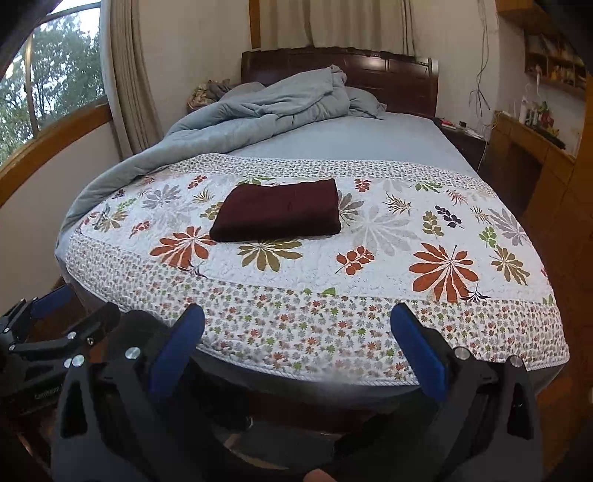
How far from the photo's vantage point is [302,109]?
118.2cm

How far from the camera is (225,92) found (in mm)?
1715

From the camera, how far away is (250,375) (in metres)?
0.358

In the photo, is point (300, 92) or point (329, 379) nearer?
point (329, 379)

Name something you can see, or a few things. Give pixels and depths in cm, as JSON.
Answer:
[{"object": "quilt", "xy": [389, 237], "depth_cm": 50.3}]

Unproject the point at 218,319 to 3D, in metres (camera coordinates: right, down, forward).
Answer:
(-0.146, 0.140, 0.389)

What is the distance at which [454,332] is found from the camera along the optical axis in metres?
0.321

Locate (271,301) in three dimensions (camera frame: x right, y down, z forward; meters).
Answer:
(-0.048, 0.105, 0.407)

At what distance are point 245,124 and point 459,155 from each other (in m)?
1.177

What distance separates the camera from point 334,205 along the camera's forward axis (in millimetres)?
527

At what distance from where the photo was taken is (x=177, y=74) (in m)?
1.454

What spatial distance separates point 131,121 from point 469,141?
2.625m

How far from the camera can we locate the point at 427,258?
44.6cm

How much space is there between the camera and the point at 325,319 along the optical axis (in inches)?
14.81

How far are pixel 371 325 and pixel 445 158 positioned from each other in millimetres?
988

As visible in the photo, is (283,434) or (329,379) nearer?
(329,379)

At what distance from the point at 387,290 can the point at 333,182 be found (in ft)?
1.088

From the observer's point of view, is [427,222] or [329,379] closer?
[329,379]
